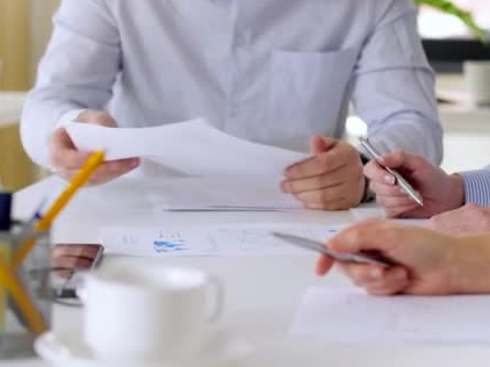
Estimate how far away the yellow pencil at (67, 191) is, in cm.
177.9
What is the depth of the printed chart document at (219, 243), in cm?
223.3
